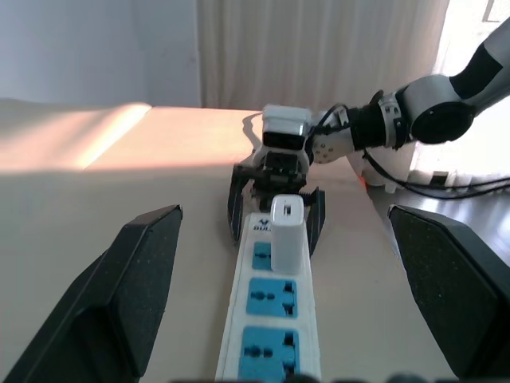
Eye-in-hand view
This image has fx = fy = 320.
[request] the white charger, width
[reply] Maybe 2.2 centimeters.
[request] I'd like the real length of the white charger, please.
[reply] around 5.6 centimeters
[request] Could you estimate how far the white charger is from the camera?
[reply] Somewhere near 22.1 centimeters.
